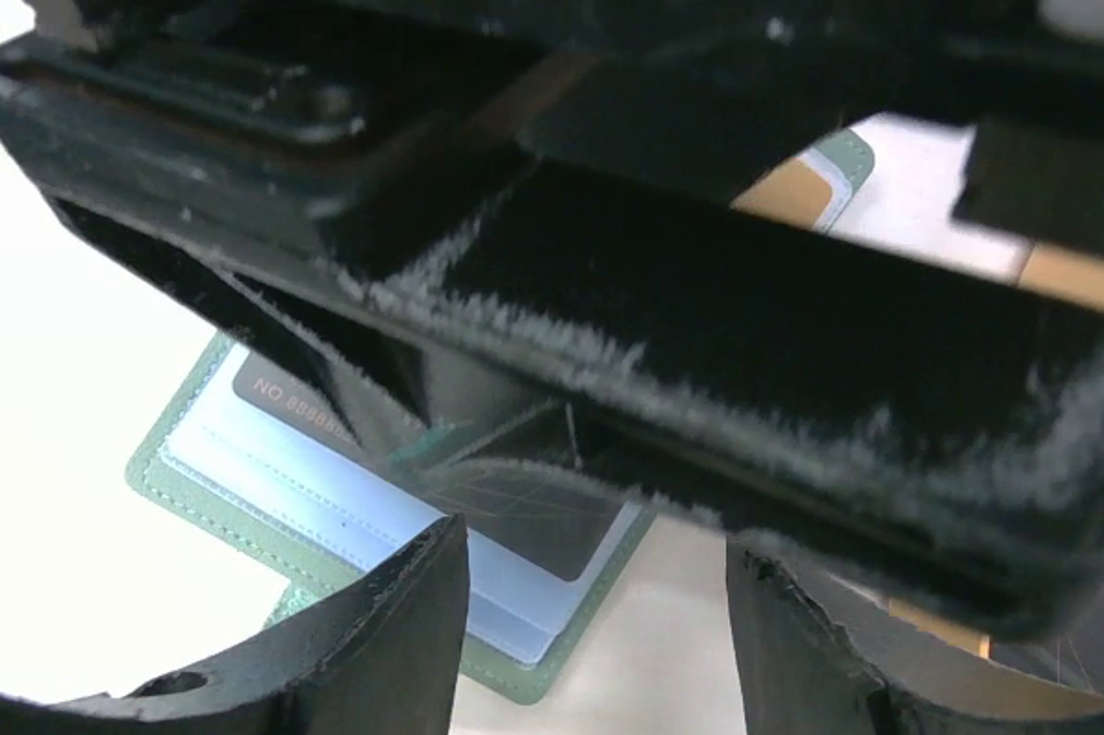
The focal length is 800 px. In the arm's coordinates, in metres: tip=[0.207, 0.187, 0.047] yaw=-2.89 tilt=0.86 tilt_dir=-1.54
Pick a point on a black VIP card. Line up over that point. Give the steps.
Black VIP card: pixel (545, 521)
Going straight down, the gripper lands at: (552, 502)
Error right in the picture: about -0.003 m
Error up in the picture: about -0.003 m
Picture right, in the arm's axes = (cos(yaw), sin(yaw)) = (cos(-2.89), sin(-2.89)) = (-0.969, -0.249)
Picture up, in the arm's axes = (-sin(yaw), cos(yaw)) = (0.249, -0.969)
Move = error right * picture right + error up * picture up = -0.003 * (-0.969, -0.249) + (-0.003) * (0.249, -0.969) = (0.002, 0.004) m
New position = tip + move = (0.207, 0.187) + (0.002, 0.004) = (0.209, 0.191) m
Length of the move = sqrt(0.002^2 + 0.004^2) = 0.004 m
Already lined up (within 0.02 m)? 0.004 < 0.02, so yes
